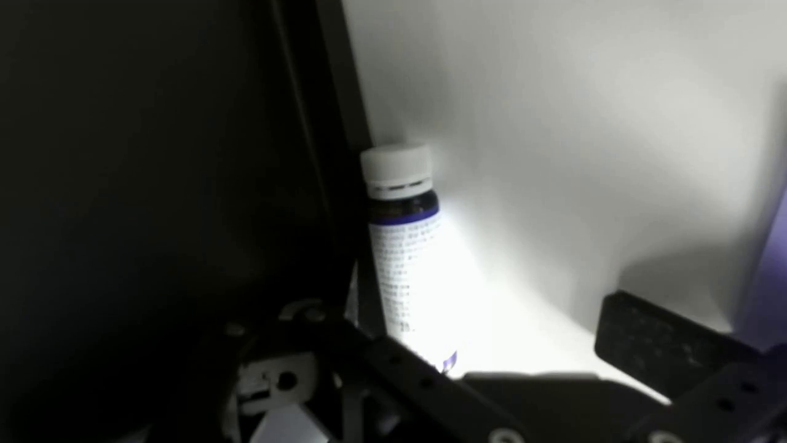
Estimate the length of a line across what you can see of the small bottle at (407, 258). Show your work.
Real size ≈ 2.3 cm
Edges: (375, 263), (439, 255)
Size in pixels = √((439 − 375)² + (263 − 255)²) = 64 px
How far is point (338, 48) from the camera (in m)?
0.150
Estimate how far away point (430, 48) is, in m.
0.142
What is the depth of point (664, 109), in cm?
11.9
